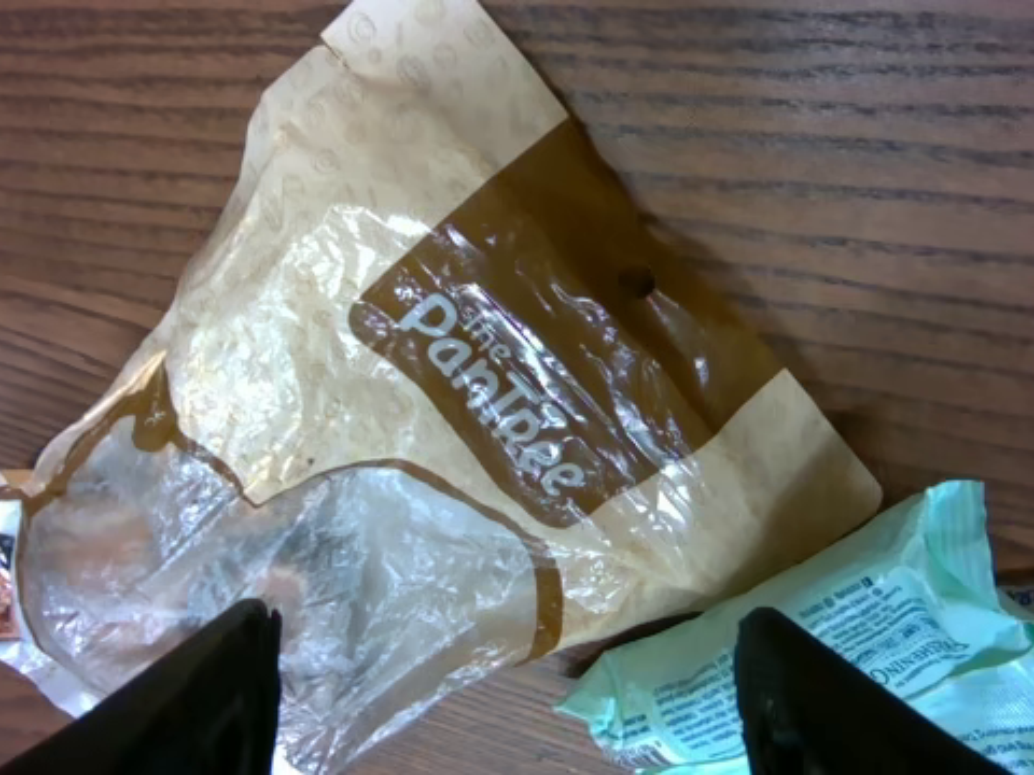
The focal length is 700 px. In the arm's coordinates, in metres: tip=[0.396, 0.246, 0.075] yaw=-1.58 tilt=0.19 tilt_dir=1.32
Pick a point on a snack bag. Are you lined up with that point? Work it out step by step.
Snack bag: at (449, 433)
Where the gripper would land: (578, 443)
Offset right in the image ~ -0.029 m
Offset up in the image ~ 0.000 m
Image right, in the arm's axes = (cos(yaw), sin(yaw)) = (cos(-1.58), sin(-1.58)) = (-0.009, -1.000)
Image up, in the arm's axes = (-sin(yaw), cos(yaw)) = (1.000, -0.009)
Move = offset right * image right + offset up * image up = -0.029 * (-0.009, -1.000) + 0.000 * (1.000, -0.009) = (0.000, 0.029) m
Target = tip + move = (0.396, 0.246) + (0.000, 0.029) = (0.396, 0.275) m
Distance to move = sqrt(0.000**2 + 0.029**2) = 0.029 m
Lined up (within 0.02 m)? 0.029 >= 0.02, so no
